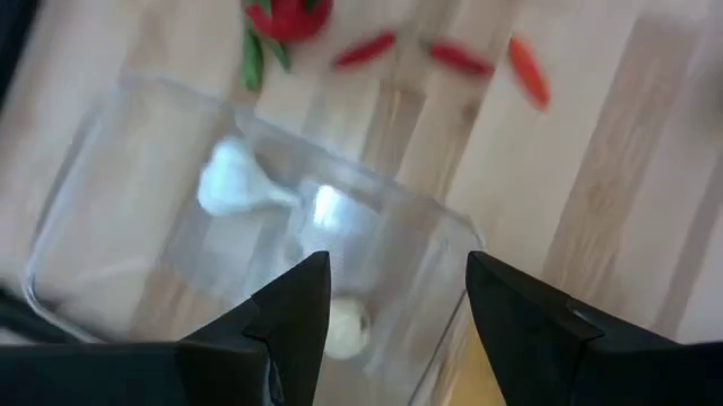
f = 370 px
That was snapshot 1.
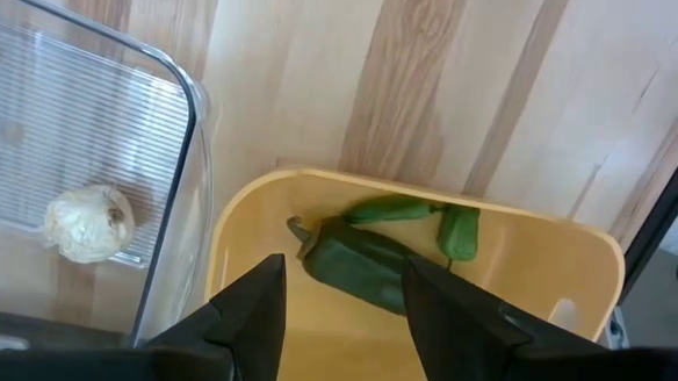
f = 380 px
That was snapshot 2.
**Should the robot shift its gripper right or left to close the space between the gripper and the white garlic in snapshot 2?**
Left.

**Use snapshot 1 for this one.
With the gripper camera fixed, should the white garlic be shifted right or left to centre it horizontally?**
Right.

